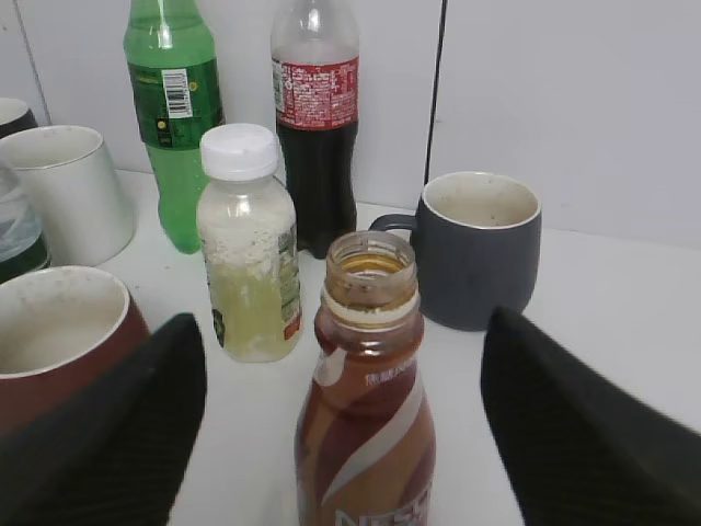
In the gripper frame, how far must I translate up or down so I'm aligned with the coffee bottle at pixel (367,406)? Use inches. down 1.9
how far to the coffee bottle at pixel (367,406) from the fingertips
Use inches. 2.4
